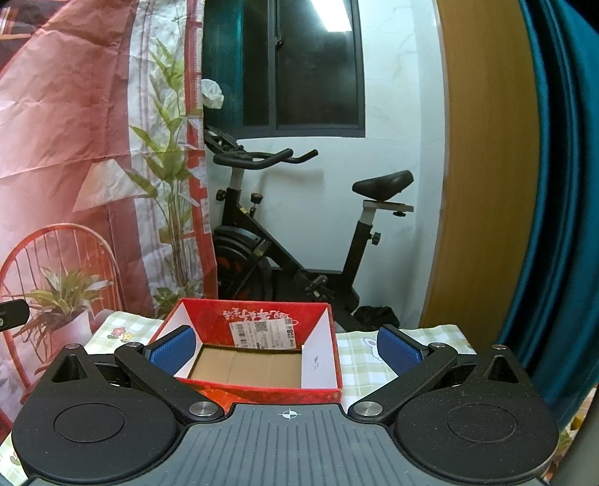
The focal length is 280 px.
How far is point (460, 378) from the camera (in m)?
0.070
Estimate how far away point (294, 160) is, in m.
1.272
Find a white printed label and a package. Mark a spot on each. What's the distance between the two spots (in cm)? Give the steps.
White printed label: at (271, 333), depth ~ 56.3 cm
Package: at (257, 351), depth ~ 58.2 cm
Difference across the image ~ 5.8 cm
Depth difference = 58.2 - 56.3 = 1.9 cm
Straight-line distance = sqrt(difference across the image**2 + depth difference**2) = sqrt(5.8**2 + 1.9**2) = 6.1 cm
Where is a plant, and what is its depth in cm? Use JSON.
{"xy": [71, 292], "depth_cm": 56.5}
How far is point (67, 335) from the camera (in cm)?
55.0
